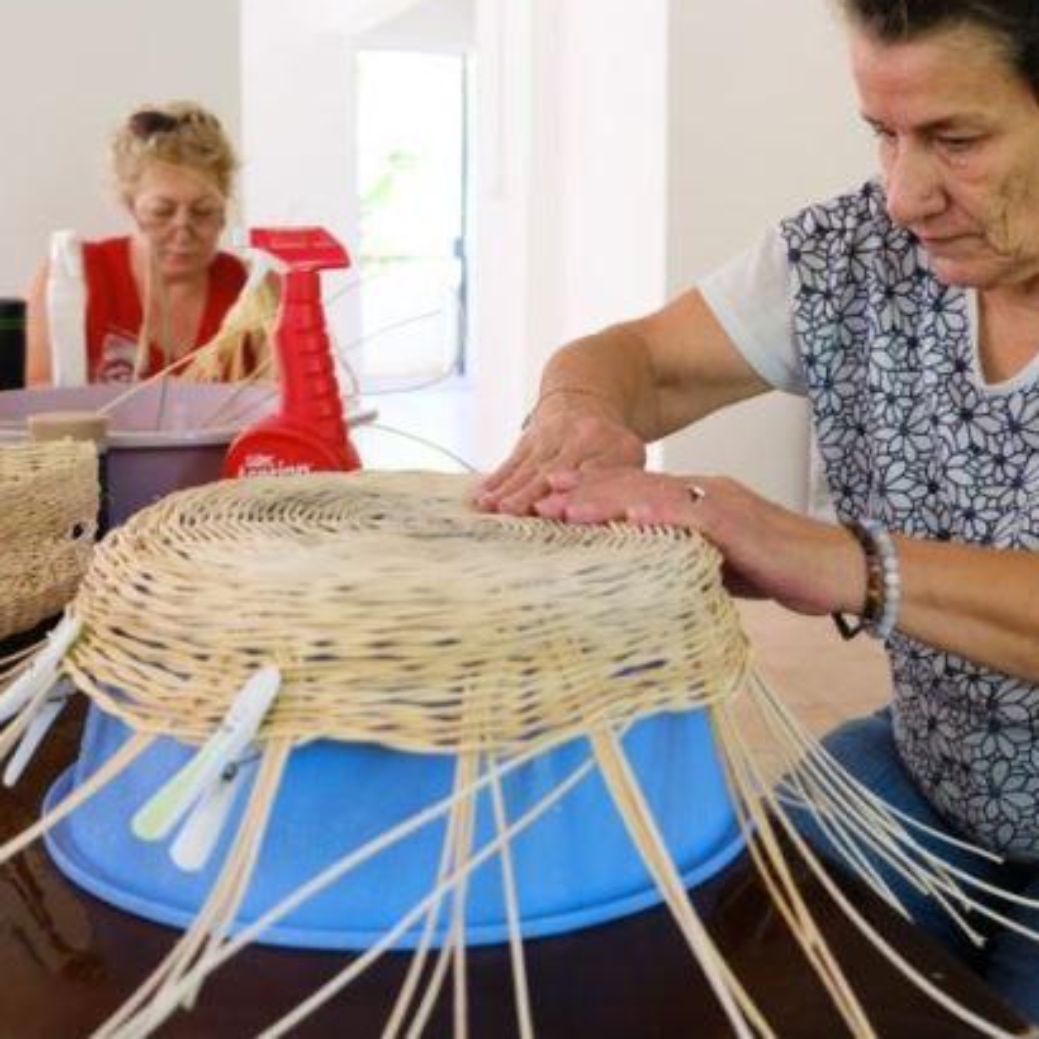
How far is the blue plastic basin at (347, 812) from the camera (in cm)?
73.5
